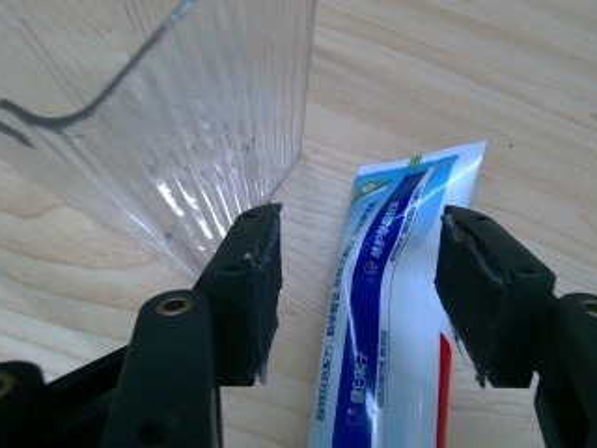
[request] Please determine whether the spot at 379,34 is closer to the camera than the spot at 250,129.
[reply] No.
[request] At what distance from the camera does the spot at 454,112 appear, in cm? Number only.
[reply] 19.8
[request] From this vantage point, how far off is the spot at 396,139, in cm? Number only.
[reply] 19.2
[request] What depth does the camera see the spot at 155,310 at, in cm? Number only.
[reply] 7.0
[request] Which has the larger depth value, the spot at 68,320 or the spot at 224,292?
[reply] spot at 68,320
